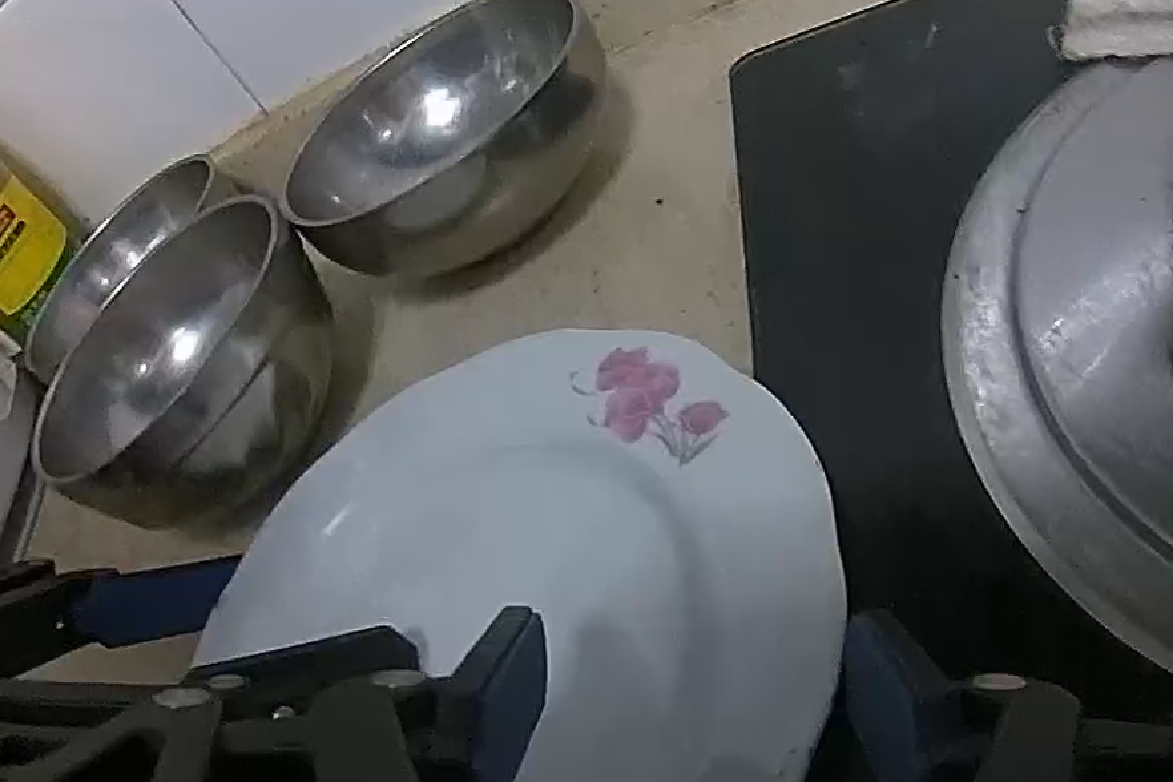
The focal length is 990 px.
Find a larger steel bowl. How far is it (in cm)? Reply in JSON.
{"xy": [408, 197], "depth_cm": 26.7}
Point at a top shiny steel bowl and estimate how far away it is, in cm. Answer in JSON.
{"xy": [172, 197], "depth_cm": 38.4}
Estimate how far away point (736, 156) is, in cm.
28.9
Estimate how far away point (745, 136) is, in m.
0.293
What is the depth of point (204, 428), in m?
0.247
